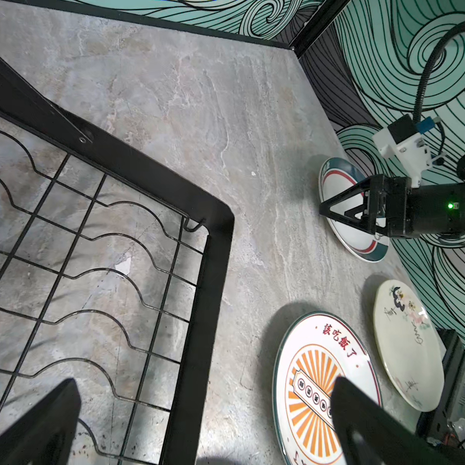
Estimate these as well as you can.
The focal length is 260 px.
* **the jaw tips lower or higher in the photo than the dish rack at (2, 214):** lower
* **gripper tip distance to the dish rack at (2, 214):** 0.214 meters
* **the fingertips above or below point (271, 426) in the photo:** above
